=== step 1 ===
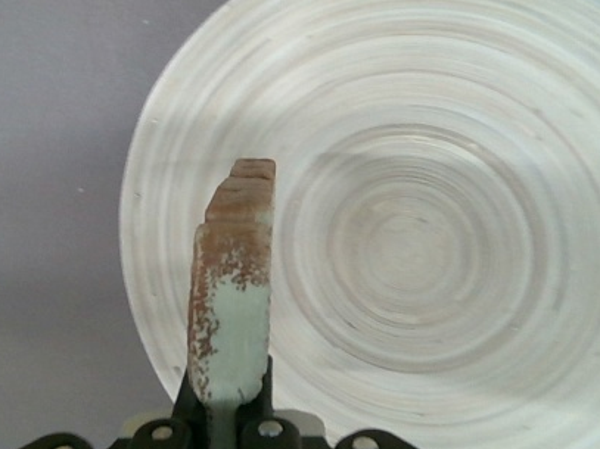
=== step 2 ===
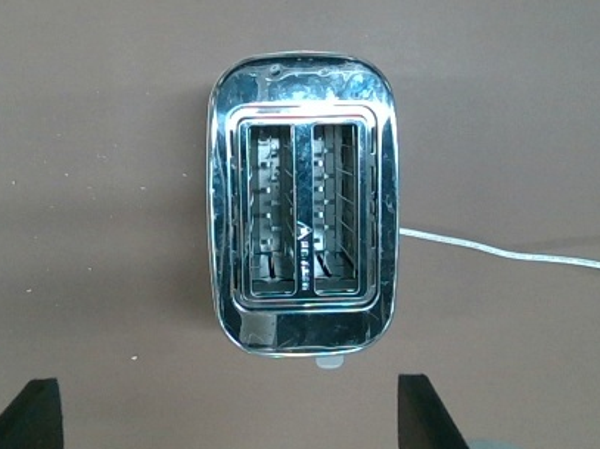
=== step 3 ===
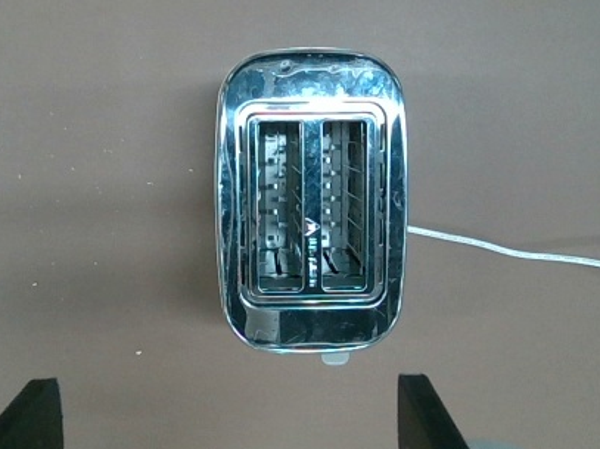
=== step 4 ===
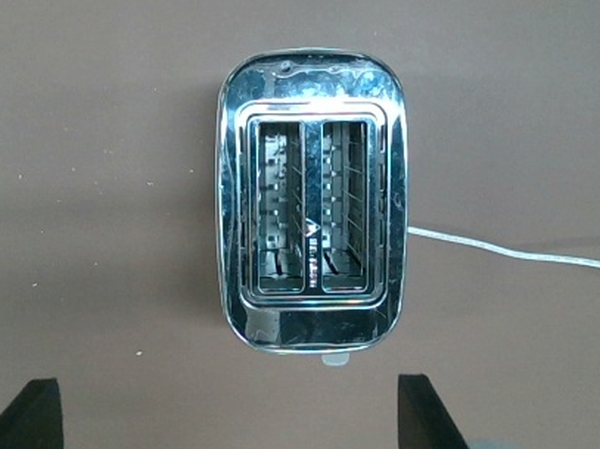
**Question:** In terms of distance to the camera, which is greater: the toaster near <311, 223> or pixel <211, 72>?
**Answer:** pixel <211, 72>

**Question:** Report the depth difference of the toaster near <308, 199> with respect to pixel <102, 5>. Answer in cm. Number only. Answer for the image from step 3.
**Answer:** -13.1

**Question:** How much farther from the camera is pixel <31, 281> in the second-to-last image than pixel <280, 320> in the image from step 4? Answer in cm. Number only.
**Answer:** 15.5

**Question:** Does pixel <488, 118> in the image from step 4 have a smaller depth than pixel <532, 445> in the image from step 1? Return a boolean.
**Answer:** False

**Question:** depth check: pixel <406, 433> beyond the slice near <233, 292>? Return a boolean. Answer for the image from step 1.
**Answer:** True

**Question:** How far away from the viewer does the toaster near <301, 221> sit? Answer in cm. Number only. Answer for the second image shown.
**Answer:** 46.4

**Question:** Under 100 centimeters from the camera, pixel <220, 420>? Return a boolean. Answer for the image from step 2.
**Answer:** True

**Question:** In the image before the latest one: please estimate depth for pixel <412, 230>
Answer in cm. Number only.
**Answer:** 65.3

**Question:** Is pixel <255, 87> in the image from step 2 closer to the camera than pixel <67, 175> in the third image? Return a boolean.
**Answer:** True

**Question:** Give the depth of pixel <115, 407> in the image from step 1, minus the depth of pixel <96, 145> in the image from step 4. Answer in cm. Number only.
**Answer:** -21.1

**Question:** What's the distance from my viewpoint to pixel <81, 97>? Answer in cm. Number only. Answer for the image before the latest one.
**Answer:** 60.4

